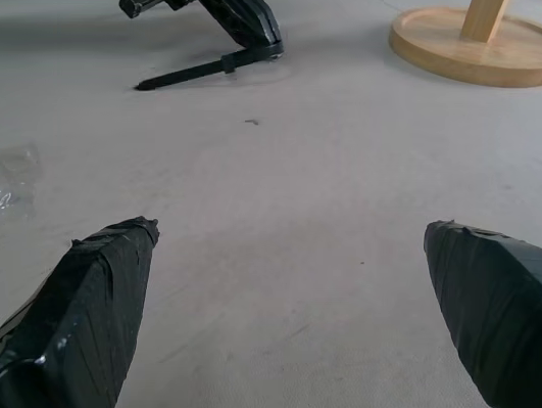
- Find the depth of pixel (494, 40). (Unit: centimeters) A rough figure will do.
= 30
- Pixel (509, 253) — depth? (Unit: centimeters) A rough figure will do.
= 8
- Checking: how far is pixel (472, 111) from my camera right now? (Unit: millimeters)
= 244
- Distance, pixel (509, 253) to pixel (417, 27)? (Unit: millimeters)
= 291
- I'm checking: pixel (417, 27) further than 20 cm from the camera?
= Yep.
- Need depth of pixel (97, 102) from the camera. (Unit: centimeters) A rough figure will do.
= 23
